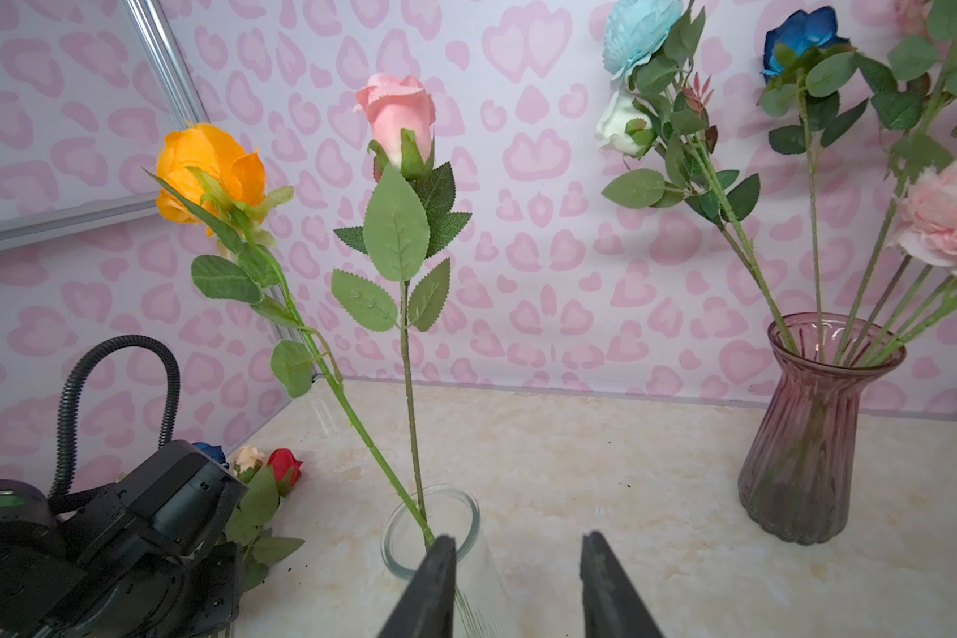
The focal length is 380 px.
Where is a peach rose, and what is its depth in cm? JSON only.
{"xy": [396, 101], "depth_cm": 23.5}
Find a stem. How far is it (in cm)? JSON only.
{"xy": [803, 111], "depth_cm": 36.7}
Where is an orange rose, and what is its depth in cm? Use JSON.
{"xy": [204, 148], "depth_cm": 24.9}
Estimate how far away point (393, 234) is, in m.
0.25
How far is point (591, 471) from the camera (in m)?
0.53
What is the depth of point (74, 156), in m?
0.54
